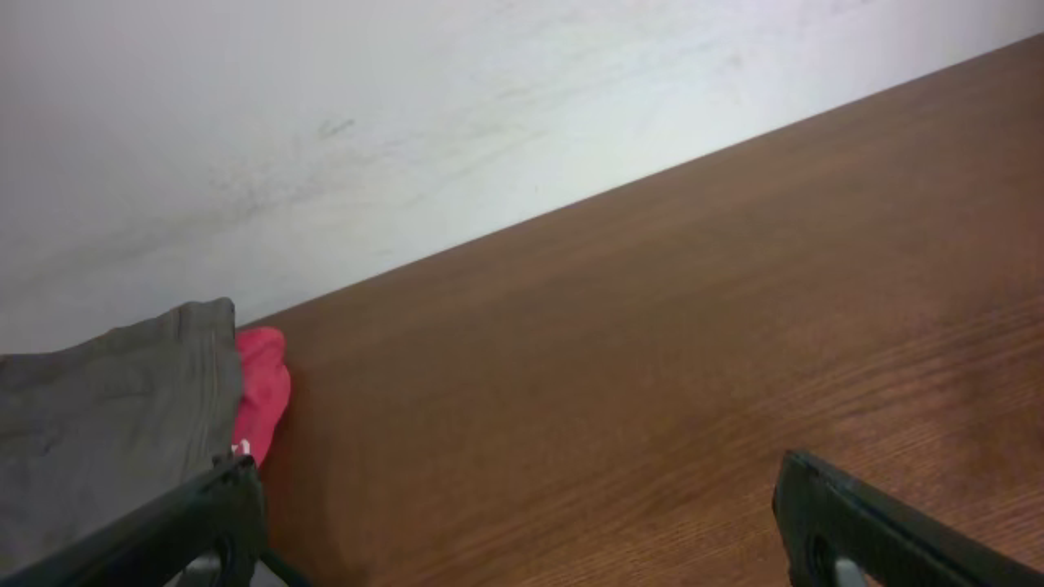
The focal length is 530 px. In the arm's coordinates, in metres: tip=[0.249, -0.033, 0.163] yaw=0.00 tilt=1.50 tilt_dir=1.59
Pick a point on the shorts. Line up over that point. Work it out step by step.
Shorts: at (98, 426)
Where the gripper would land: below the image
Error right in the image ≈ -0.347 m
Error up in the image ≈ 0.212 m
Image right, in the arm's axes = (cos(yaw), sin(yaw)) = (cos(0.00), sin(0.00)) = (1.000, 0.000)
Image up, in the arm's axes = (-sin(yaw), cos(yaw)) = (0.000, 1.000)
Move = error right · image right + error up · image up = -0.347 · (1.000, 0.000) + 0.212 · (0.000, 1.000) = (-0.347, 0.212) m
Goal = tip + move = (0.249, -0.033) + (-0.347, 0.212) = (-0.098, 0.179) m
Length of the move = √((-0.347)² + 0.212²) = 0.407 m
Already lined up (within 0.02 m)? 0.407 ≥ 0.02, so no
